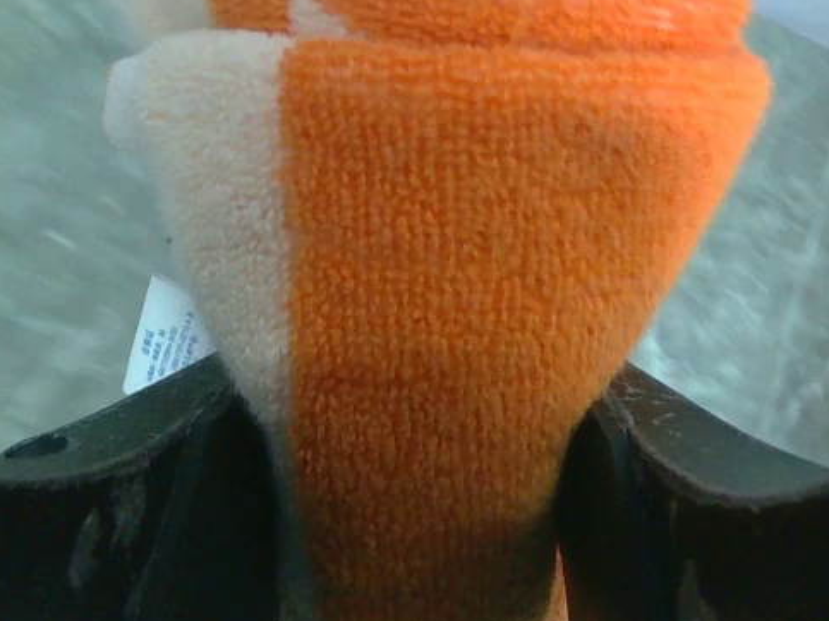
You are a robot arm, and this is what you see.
forward gripper travel left to the barcode tag ... 7.0 cm
camera-to-towel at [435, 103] distance ... 7.5 cm
the barcode tag lateral displacement from the fingertips ... 11.1 cm left
